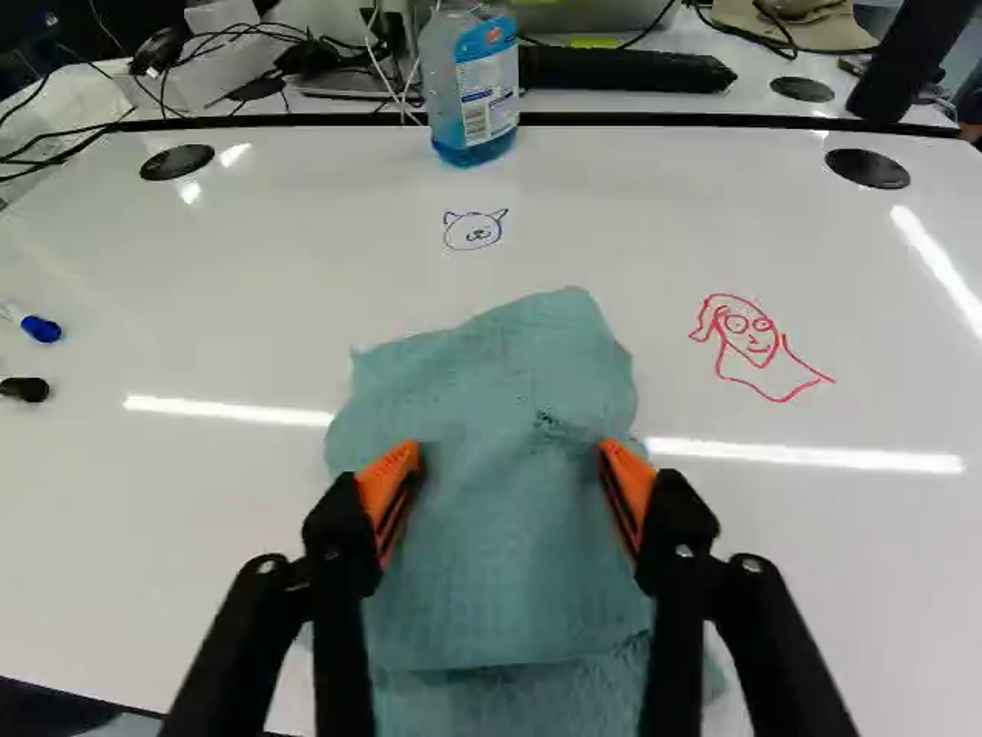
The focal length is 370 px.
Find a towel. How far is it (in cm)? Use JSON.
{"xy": [507, 568], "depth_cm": 15.2}
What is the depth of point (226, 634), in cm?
9.4
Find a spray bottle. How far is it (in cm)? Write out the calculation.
Position in the image: (471, 85)
Edge pixels: (422, 83), (517, 83)
Size in the image = 517 - 422 = 95 px
Real size ≈ 10.2 cm
Depth = focal length · real size / size in the image = 370 · 10.2 / 95 = 39.7 cm
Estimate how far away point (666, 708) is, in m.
0.08
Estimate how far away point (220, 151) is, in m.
0.46
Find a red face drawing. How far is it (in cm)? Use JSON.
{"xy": [746, 333], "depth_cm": 27.3}
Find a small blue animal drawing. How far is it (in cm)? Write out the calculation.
Position in the image: (471, 229)
Edge pixels: (444, 231), (502, 229)
Size in the image = √((502 - 444)² + (231 - 229)²) = 58 px
Real size ≈ 5.6 cm
Depth = focal length · real size / size in the image = 370 · 5.6 / 58 = 35.7 cm
